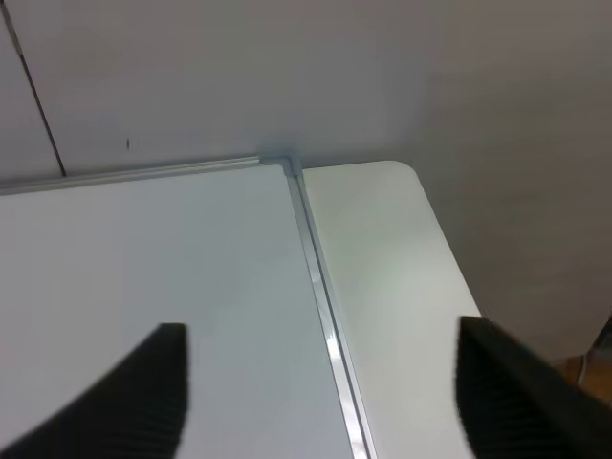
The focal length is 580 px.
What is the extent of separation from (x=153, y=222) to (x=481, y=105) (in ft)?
1.288

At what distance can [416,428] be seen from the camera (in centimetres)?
46.8

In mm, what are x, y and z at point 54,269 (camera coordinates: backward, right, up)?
(-563, -243, -37)

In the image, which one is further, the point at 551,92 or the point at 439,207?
the point at 439,207

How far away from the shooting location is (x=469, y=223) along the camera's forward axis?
0.854m

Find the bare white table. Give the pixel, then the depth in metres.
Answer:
(382, 249), 0.606 metres

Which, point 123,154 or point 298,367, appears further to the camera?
point 123,154

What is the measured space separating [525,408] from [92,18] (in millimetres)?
535

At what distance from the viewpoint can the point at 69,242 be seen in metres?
0.589

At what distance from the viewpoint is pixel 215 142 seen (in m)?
0.657

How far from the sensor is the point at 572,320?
44.87 inches

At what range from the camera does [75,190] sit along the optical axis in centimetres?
64.4

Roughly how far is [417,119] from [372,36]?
5.14 inches

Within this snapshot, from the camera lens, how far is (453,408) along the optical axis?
0.482 m

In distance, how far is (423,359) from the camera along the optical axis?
0.514m

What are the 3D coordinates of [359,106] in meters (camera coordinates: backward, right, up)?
(-0.650, 0.057, 0.138)

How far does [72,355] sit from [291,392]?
7.42 inches

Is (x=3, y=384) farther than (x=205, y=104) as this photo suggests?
No
